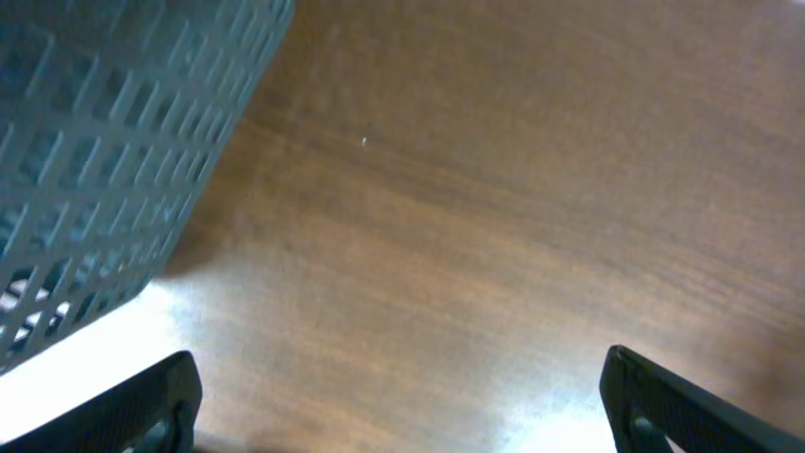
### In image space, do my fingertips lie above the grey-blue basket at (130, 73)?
no

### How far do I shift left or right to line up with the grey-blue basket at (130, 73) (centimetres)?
13.4cm left

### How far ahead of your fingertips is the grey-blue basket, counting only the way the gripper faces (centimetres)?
about 14.0cm

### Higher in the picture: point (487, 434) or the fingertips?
the fingertips

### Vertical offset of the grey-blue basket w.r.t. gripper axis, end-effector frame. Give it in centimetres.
5.3cm up

